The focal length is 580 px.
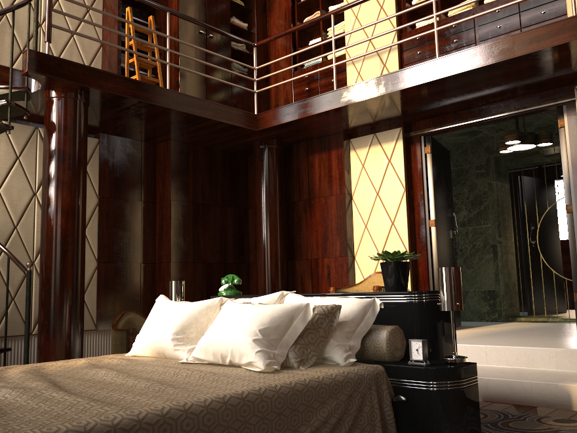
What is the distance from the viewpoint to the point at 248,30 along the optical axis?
21.6 ft

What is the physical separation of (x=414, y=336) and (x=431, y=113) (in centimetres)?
299

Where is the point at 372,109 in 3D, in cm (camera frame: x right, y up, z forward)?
(72, 92, 499)

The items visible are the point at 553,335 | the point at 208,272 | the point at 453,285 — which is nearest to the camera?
the point at 453,285

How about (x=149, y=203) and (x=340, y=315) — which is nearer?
(x=340, y=315)

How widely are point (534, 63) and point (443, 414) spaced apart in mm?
2797

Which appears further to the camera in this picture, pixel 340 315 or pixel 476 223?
pixel 476 223

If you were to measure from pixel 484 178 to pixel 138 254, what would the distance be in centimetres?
380

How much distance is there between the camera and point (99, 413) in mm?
1528

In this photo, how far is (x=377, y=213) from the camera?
5.46 metres

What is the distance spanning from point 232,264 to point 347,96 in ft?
7.63

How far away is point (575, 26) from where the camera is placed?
3673 mm

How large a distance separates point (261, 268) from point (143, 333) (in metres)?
3.04

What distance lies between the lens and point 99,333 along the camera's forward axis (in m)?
5.31

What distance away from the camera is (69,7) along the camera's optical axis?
17.7 ft

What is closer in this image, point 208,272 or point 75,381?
point 75,381

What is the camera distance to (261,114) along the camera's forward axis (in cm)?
554

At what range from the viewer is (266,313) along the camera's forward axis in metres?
2.34

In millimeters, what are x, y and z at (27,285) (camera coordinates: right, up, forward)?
(-1843, -488, 4128)

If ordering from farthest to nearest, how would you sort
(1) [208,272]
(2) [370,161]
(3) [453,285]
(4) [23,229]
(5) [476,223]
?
(5) [476,223] > (1) [208,272] > (2) [370,161] > (4) [23,229] > (3) [453,285]

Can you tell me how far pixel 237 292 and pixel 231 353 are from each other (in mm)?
1293

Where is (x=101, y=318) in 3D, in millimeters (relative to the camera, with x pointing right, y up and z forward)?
(-1695, -926, 5312)

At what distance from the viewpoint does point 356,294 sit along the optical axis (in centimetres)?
285
